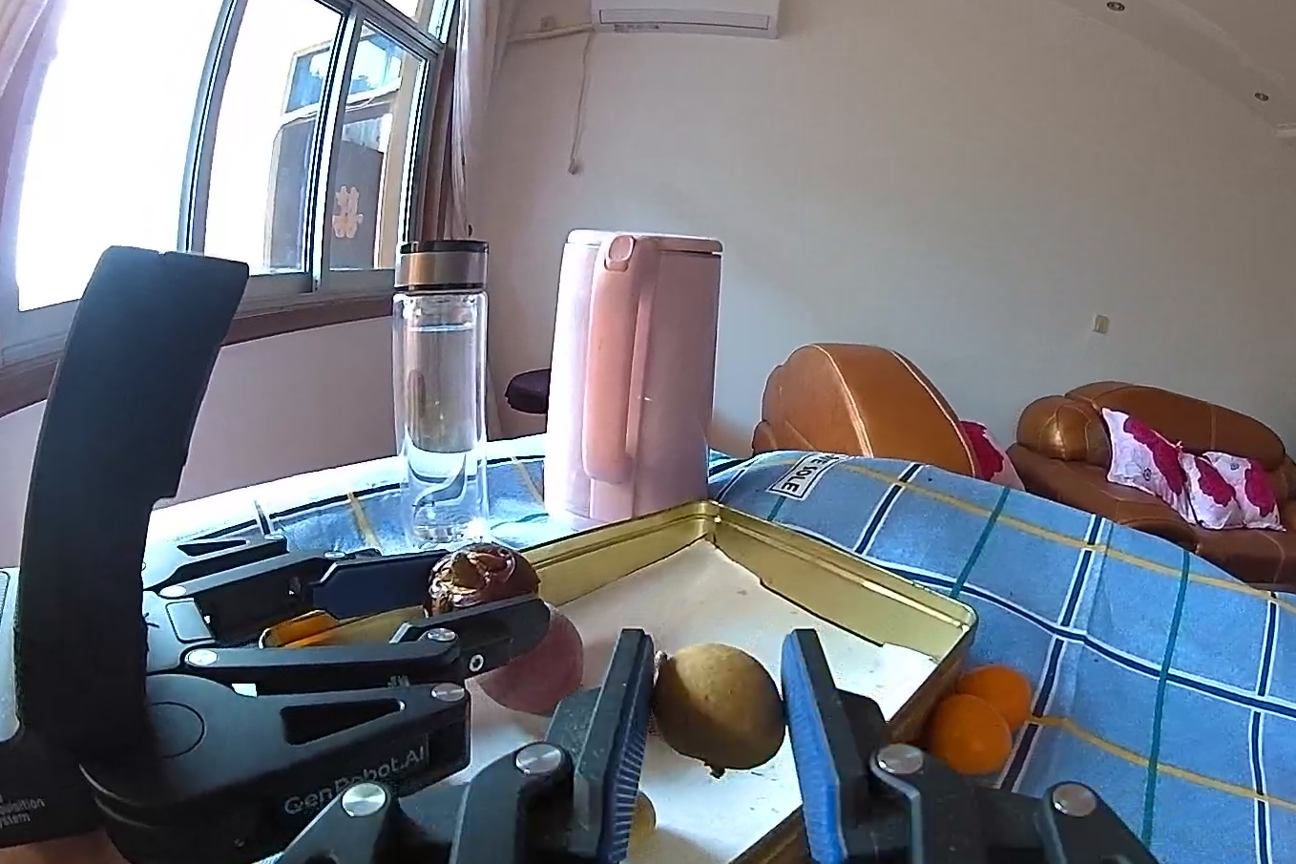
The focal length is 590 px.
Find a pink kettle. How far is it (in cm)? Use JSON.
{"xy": [638, 301], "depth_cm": 33.9}
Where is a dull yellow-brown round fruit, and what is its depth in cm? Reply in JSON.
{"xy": [718, 710], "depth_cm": 10.8}
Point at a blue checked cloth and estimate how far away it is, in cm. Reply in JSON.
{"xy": [1195, 697], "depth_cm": 24.9}
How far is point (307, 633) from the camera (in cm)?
15.5
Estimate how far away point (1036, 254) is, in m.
2.240
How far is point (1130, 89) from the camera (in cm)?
186.6
